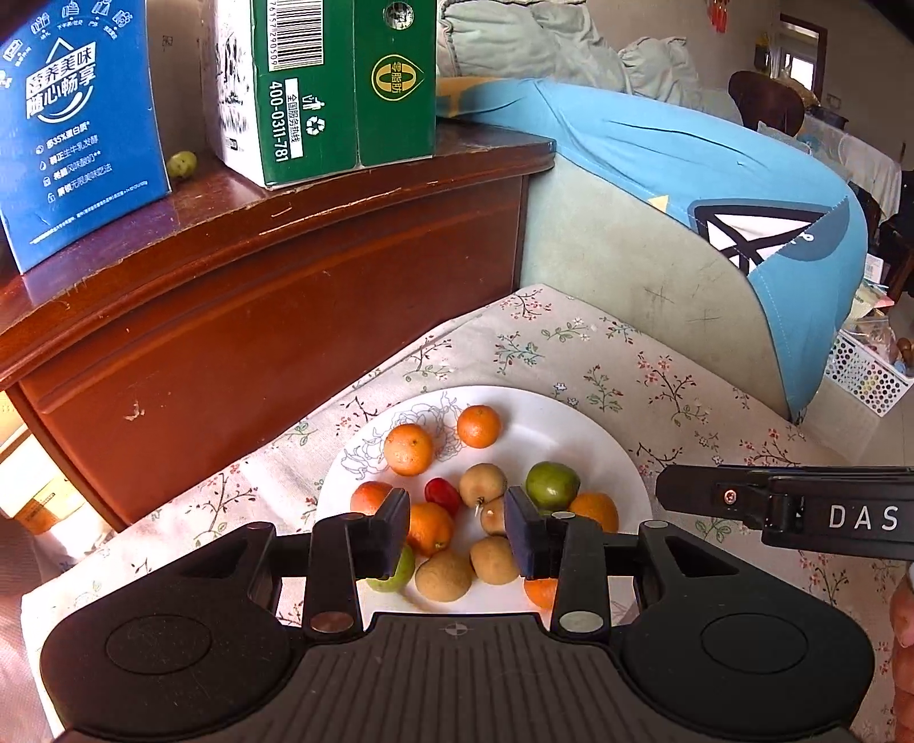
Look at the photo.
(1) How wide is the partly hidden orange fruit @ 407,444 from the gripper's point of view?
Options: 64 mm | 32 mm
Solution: 32 mm
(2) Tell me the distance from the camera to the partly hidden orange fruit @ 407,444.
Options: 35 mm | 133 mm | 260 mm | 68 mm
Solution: 260 mm
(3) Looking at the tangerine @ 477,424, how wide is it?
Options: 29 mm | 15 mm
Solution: 29 mm
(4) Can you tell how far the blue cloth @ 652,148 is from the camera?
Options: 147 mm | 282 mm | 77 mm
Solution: 282 mm
